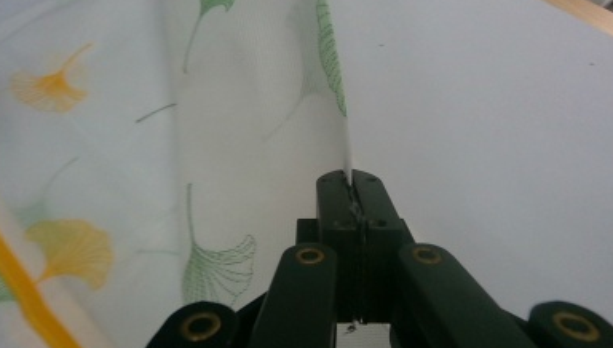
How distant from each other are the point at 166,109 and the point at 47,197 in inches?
3.24

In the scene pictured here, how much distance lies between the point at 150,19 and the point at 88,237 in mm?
160

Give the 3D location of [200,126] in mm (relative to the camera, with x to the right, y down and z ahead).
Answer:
(-66, -29, 219)

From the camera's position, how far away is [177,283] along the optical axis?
174mm

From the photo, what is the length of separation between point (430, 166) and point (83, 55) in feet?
0.782

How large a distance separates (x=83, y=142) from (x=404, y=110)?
19.7 cm

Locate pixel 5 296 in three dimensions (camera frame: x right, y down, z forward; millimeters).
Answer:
(-148, 60, 174)

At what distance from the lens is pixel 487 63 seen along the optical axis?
0.784 ft

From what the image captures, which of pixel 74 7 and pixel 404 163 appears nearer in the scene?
pixel 404 163

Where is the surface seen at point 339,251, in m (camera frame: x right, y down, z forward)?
(0.008, 0.018, 0.080)

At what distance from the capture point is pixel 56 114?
0.221m

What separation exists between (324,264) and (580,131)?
230 millimetres

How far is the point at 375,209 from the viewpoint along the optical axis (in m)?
0.087

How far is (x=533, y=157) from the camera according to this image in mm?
207

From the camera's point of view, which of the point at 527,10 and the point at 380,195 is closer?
the point at 380,195

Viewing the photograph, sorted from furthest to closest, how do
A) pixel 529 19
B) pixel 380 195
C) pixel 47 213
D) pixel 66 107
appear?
pixel 529 19, pixel 66 107, pixel 47 213, pixel 380 195

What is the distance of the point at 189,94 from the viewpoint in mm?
229

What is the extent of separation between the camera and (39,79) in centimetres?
23.5

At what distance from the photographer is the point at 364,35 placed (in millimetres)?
248

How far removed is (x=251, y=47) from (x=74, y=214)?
0.147m

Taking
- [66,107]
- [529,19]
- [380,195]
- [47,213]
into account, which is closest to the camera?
[380,195]

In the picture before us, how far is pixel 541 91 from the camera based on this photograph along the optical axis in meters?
0.229
